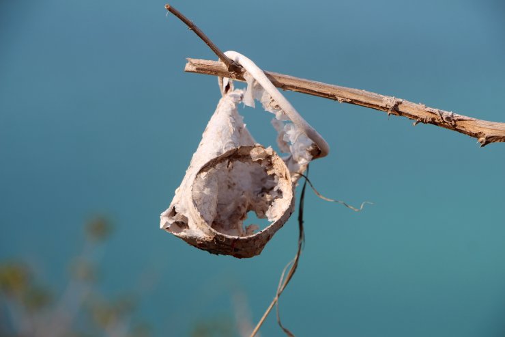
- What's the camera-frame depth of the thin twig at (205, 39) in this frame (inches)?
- 18.3 in
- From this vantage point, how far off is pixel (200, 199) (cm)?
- 44.8 cm
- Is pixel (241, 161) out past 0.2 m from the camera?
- yes
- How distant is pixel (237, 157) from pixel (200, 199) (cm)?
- 3.4 cm
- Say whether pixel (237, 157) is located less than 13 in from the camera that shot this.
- no
